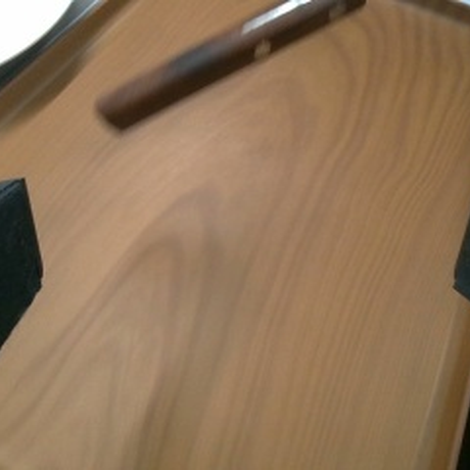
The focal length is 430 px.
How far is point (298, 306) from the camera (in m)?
0.193
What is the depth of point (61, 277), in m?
0.191
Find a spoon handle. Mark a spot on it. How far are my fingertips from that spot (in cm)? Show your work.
Where the fingertips would meet: pixel (238, 216), depth ~ 10.8 cm
Spoon handle: pixel (226, 59), depth ~ 13.7 cm
Ahead = object depth - fingertip depth = 13.7 - 10.8 = 2.9 cm
Right of the fingertips ~ -0.3 cm
Down from the fingertips ~ -5.2 cm
Total distance = sqrt(ahead**2 + right**2 + down**2) = sqrt(2.9**2 + (-0.3)**2 + (-5.2)**2) = 6.0 cm
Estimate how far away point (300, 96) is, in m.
0.253
